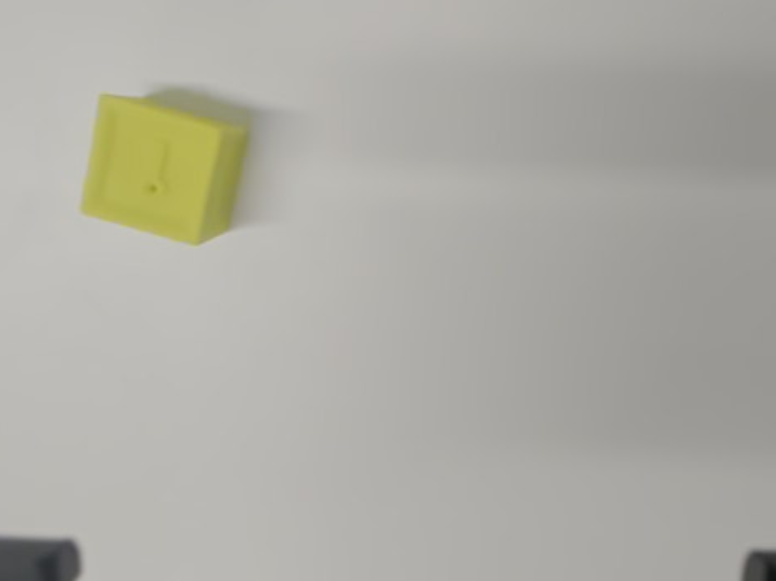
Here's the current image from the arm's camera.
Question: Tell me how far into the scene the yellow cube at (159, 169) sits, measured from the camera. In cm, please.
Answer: Approximately 37.9 cm.

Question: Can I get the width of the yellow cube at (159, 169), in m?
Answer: 0.068 m wide.

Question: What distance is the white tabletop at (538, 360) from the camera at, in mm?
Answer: 449 mm, roughly.

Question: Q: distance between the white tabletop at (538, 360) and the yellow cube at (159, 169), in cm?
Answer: approx 21.1 cm

